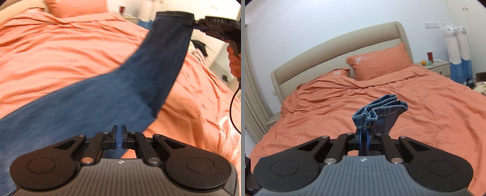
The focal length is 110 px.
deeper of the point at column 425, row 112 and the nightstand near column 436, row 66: the nightstand near column 436, row 66
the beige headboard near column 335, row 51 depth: 124.9 centimetres
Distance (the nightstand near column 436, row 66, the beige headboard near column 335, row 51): 128.8 centimetres
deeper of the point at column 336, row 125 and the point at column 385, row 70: the point at column 385, row 70
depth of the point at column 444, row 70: 118.3 centimetres
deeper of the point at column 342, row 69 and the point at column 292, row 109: the point at column 342, row 69
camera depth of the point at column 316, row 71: 128.4 centimetres
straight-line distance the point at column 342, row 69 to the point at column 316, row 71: 37.4 centimetres
